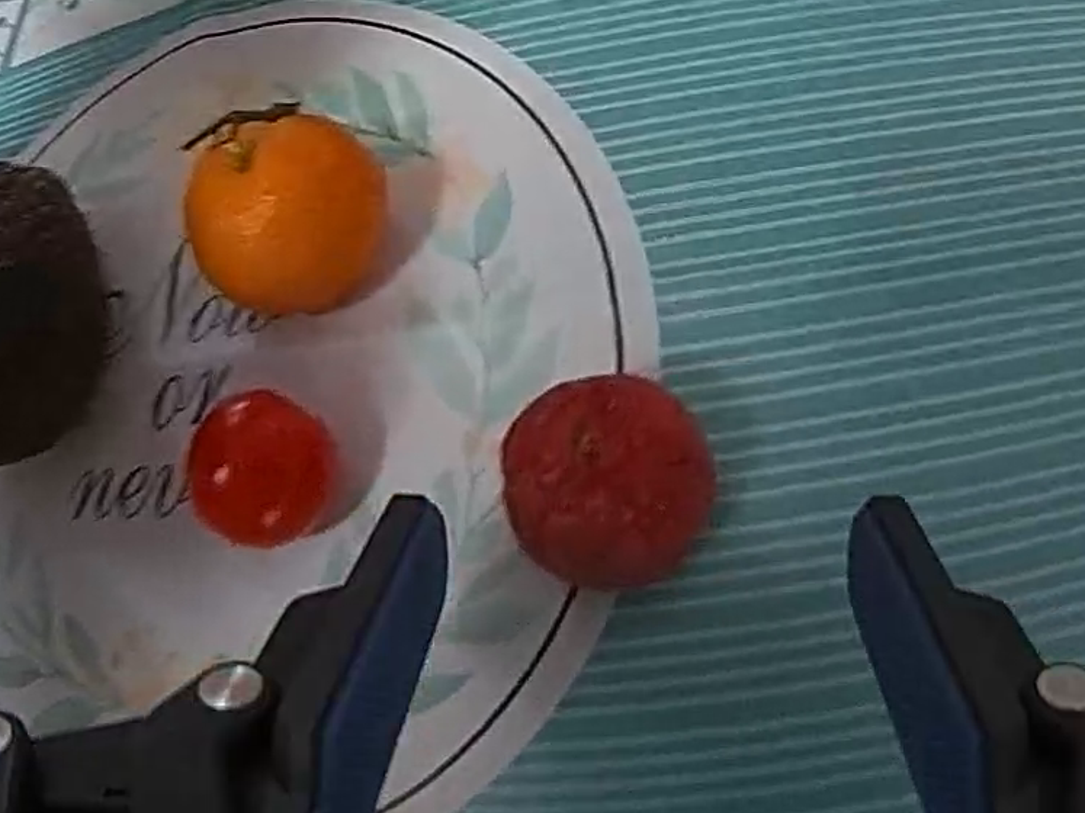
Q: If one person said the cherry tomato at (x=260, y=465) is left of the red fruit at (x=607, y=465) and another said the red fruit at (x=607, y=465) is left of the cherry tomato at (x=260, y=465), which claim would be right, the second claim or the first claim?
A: the first claim
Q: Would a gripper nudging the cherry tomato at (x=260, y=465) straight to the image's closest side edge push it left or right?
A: left
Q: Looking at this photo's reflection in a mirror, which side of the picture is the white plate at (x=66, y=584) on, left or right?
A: right
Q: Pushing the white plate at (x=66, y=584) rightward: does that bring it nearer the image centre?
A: yes
